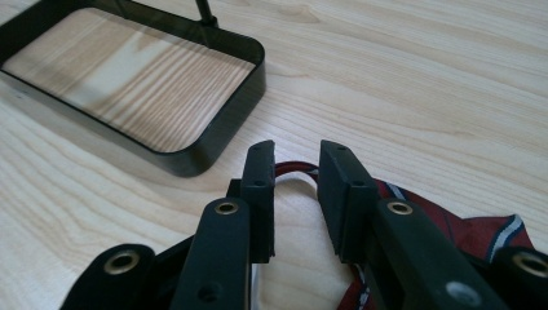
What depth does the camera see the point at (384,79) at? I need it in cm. around 20.0 cm
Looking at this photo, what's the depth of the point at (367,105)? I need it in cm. around 18.9 cm
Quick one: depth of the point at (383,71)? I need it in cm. around 20.3 cm
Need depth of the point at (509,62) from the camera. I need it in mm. around 201 mm
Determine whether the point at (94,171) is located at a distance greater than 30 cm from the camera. no
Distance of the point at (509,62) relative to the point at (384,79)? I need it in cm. around 9.2 cm
